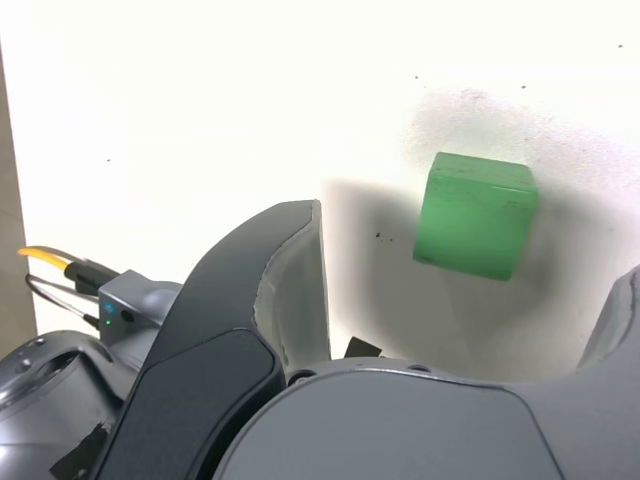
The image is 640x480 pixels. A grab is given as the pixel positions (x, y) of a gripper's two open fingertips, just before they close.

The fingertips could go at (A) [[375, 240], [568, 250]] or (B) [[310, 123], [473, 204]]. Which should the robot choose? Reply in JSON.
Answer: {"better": "A", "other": "finger_hits_object"}

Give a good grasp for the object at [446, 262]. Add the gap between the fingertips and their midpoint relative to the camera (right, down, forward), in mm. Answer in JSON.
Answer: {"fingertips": [[403, 194], [545, 216]], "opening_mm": 62, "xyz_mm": [70, -16, 177]}

